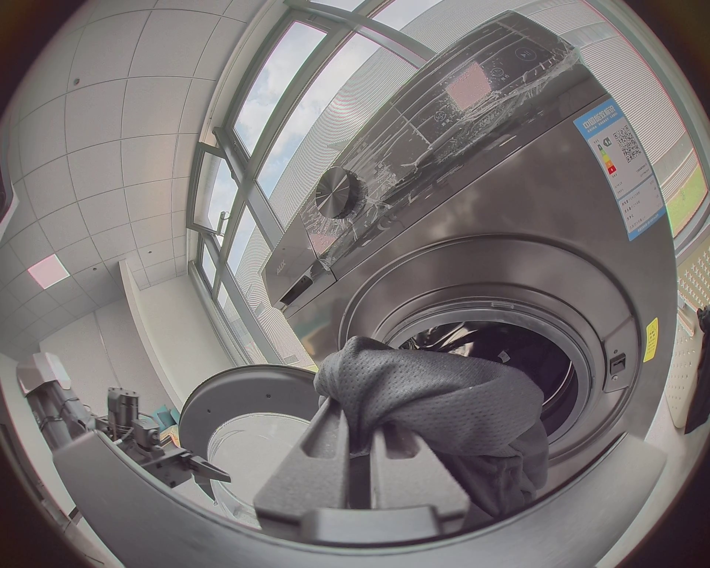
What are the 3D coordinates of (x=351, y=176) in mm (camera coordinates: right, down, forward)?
(-5, -113, 189)

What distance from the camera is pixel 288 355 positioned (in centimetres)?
218.9

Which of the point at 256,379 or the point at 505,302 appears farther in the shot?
the point at 256,379

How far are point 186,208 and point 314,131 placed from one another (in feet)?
7.554

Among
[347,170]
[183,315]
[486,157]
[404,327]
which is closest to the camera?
[486,157]

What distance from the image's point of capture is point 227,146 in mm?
1424

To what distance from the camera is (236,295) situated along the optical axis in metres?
2.334

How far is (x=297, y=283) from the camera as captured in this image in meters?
0.307

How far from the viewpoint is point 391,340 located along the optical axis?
25.2 centimetres

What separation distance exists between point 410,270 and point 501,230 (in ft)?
0.323

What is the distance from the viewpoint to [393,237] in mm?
195

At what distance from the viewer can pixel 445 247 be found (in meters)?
0.172

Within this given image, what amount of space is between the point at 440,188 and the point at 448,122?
58mm

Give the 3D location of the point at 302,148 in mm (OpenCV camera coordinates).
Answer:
(-360, -905, 1102)

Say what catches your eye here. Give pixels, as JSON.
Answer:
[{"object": "garment", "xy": [436, 398]}]

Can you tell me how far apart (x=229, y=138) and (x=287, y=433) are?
2.439 meters

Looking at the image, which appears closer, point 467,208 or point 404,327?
point 467,208

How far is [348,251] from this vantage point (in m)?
0.231
